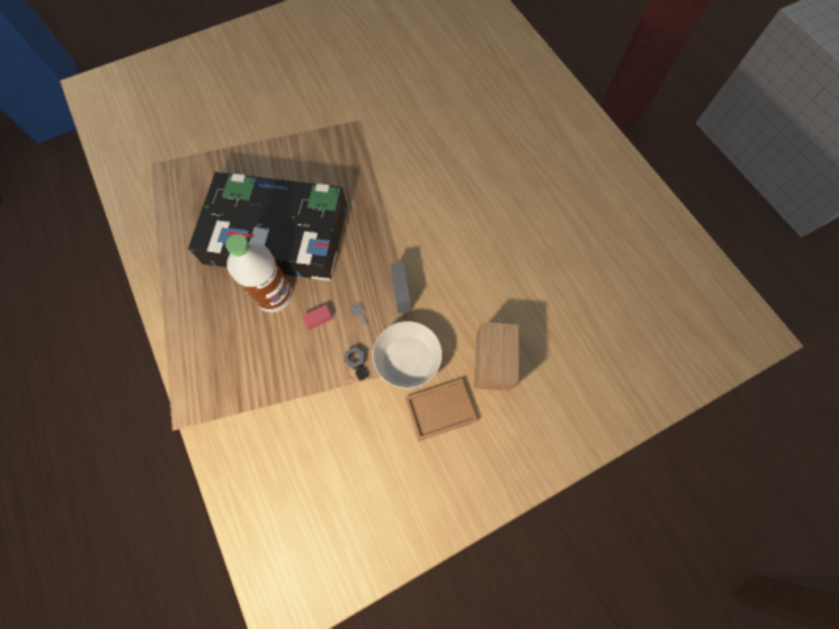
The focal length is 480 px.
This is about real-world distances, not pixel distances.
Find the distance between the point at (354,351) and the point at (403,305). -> 0.115 m
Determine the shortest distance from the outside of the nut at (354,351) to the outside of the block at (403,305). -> 0.096 m
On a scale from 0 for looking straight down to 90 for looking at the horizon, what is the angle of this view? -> 21 deg
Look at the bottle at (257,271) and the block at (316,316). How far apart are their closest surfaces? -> 0.042 m
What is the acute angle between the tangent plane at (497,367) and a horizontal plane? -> 0 deg
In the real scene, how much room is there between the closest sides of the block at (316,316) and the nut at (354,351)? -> 0.071 m
